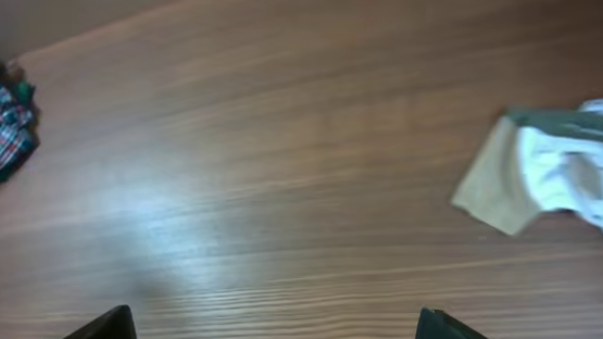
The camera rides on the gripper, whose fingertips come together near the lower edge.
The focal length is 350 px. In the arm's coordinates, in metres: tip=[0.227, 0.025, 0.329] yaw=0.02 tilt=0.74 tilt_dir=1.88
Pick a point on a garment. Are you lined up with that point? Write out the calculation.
Garment: pixel (553, 164)
Where the gripper would land, going straight down: (357, 302)
Error right in the image ≈ 0.217 m
Error up in the image ≈ 0.145 m
Image right, in the arm's axes = (cos(yaw), sin(yaw)) = (cos(0.02), sin(0.02)) = (1.000, 0.020)
Image up, in the arm's axes = (-sin(yaw), cos(yaw)) = (-0.020, 1.000)
Move = error right * image right + error up * image up = 0.217 * (1.000, 0.020) + 0.145 * (-0.020, 1.000) = (0.214, 0.149) m
New position = tip + move = (0.227, 0.025) + (0.214, 0.149) = (0.441, 0.174) m
Length of the move = sqrt(0.214^2 + 0.149^2) = 0.261 m
Lined up (within 0.02 m)? 0.261 >= 0.02, so no
